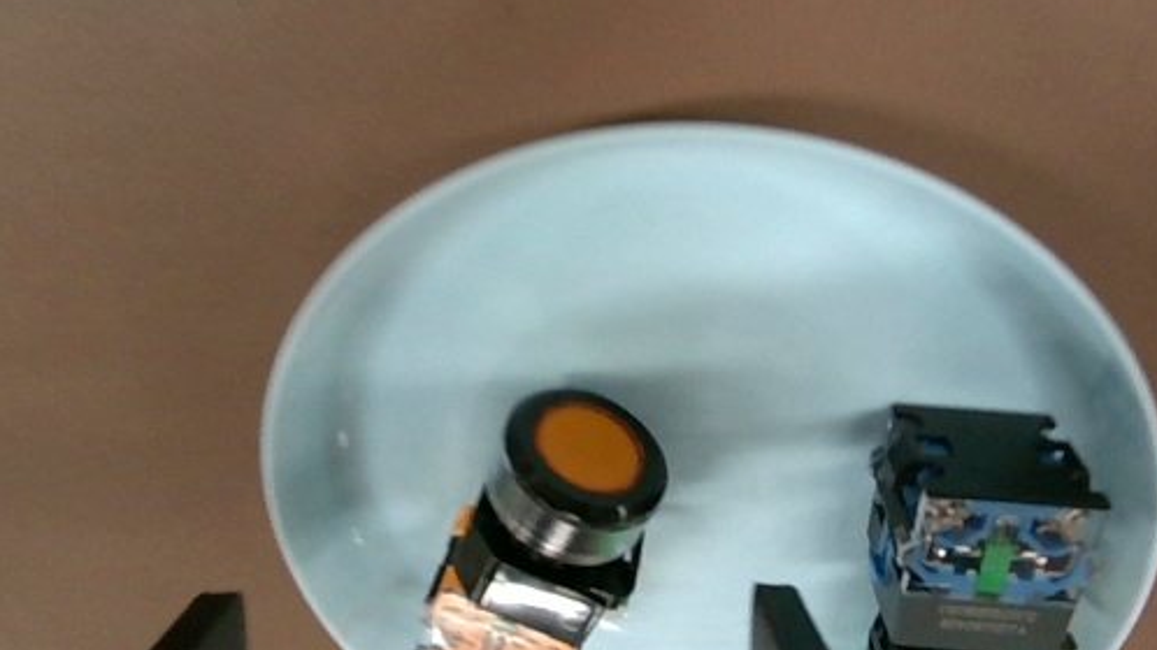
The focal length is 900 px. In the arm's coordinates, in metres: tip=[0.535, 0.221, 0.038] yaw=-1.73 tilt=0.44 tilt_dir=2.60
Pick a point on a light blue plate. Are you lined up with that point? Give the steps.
Light blue plate: pixel (751, 284)
Where the gripper would land: (519, 552)
Error right in the picture ≈ 0.042 m
Error up in the picture ≈ 0.047 m
Picture right, in the arm's axes = (cos(yaw), sin(yaw)) = (cos(-1.73), sin(-1.73)) = (-0.159, -0.987)
Picture up, in the arm's axes = (-sin(yaw), cos(yaw)) = (0.987, -0.159)
Move = error right × picture right + error up × picture up = 0.042 × (-0.159, -0.987) + 0.047 × (0.987, -0.159) = (0.040, -0.049) m
New position = tip + move = (0.535, 0.221) + (0.040, -0.049) = (0.575, 0.172) m
Distance to move = √(0.040² + (-0.049)²) = 0.063 m
Lined up (within 0.02 m)? 0.063 ≥ 0.02, so no
